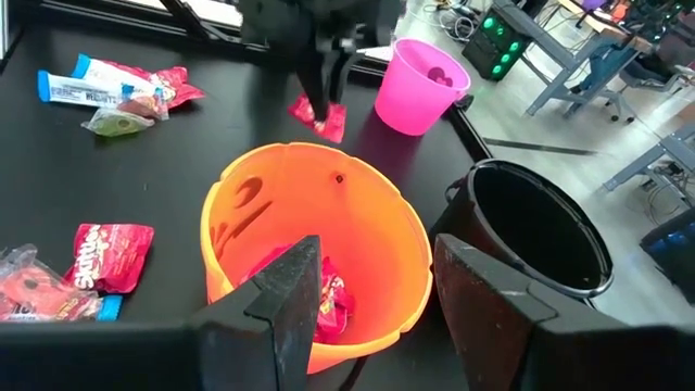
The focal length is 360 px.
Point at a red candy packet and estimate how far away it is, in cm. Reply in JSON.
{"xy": [112, 244], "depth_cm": 30.4}
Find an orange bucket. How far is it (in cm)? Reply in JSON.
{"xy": [295, 190], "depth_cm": 34.6}
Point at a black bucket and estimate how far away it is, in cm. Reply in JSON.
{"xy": [510, 215], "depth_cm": 47.4}
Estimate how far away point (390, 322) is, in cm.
26.5
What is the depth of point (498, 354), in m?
0.07
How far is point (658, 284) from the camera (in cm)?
219.7
